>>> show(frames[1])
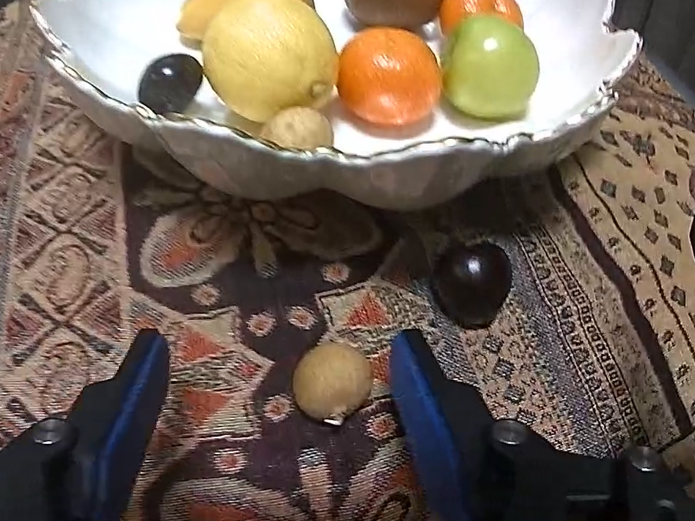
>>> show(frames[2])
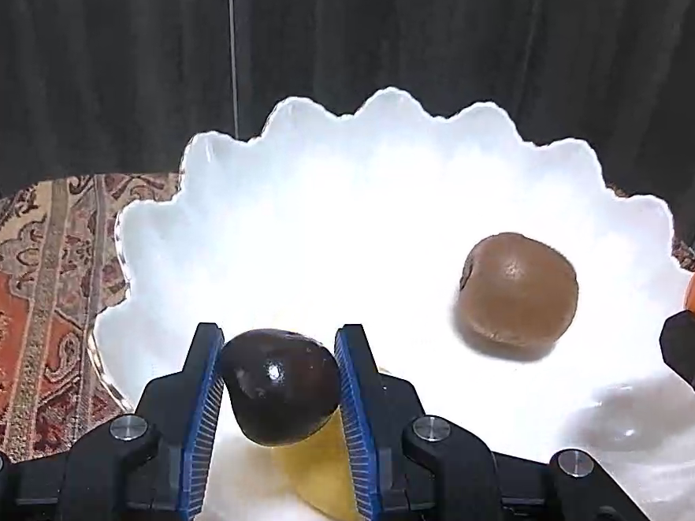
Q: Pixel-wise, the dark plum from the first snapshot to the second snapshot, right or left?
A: left
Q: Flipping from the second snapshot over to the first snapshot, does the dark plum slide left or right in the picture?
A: right
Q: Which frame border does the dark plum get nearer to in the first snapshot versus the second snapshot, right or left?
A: right
